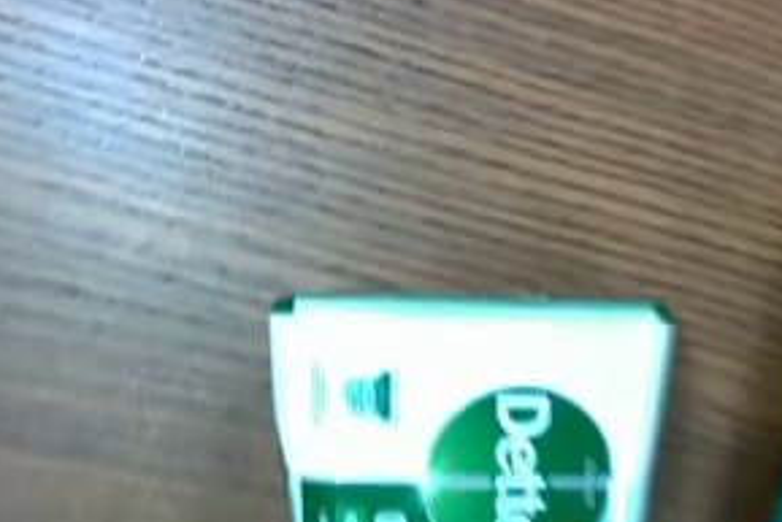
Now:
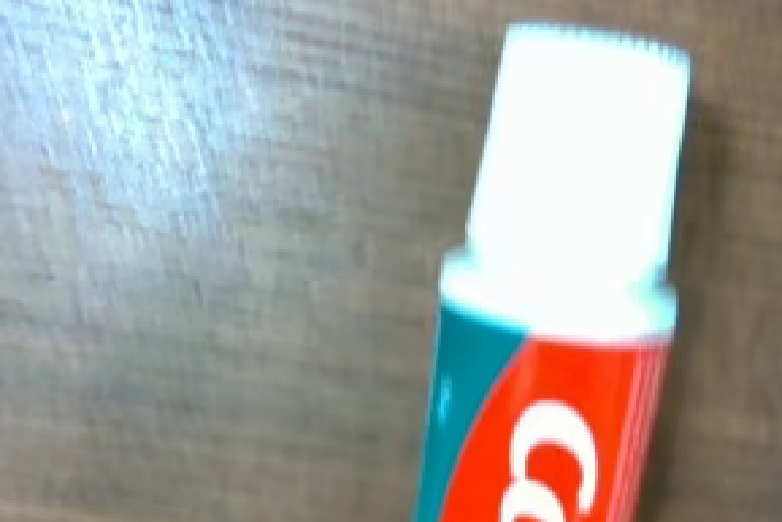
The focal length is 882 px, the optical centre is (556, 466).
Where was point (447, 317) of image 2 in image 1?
out of view
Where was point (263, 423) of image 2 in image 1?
[778, 141]
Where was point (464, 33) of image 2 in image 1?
out of view
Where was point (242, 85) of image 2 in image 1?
out of view
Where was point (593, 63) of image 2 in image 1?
out of view
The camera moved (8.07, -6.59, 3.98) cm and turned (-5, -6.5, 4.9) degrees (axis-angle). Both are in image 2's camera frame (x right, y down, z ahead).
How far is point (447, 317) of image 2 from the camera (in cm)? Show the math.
Same point in image 1: out of view, so can't triangulate
Estimated depth ~ 7.8 cm
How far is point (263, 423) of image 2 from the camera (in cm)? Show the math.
Same point in image 1: (778, 141)
Lens distortion: small
Without the rotation = (778, 141) rotated by (5, 6.5, -4.9) degrees = (864, 13)
Shift in x = 864 - 263 = 601 px
Pixels from centre = 864 - 556 = 308 px
Depth = (focal length * move right - pixels from centre * move ahead) / shift = (882 * 8.07 - 308 * 3.98) / 601 = (7117.74 - 1225.84) / 601 = 5891.9 / 601 = 9.8 cm
